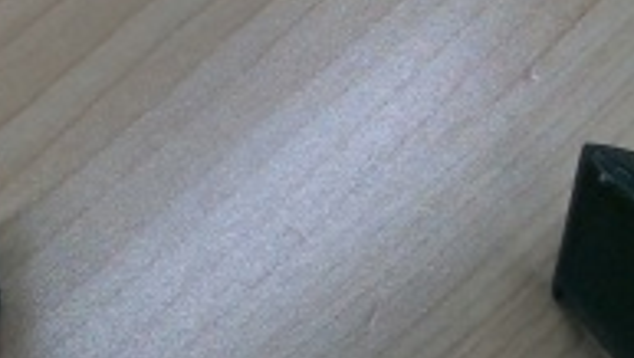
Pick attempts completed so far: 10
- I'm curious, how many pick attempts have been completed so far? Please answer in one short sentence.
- So far, 10 pick attempts have been completed.
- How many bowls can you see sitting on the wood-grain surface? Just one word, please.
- Zero
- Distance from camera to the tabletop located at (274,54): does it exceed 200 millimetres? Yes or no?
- no
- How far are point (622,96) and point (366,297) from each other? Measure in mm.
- roughly 57 millimetres
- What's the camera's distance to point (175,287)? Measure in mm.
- roughly 101 millimetres
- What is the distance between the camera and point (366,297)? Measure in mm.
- roughly 104 millimetres
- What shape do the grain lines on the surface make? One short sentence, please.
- They are nearly straight lines that run diagonally across the surface.
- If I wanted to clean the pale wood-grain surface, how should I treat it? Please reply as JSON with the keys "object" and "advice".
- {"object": "wood-grain surface", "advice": "Wipe gently along the grain with a soft cloth and avoid scratching it."}
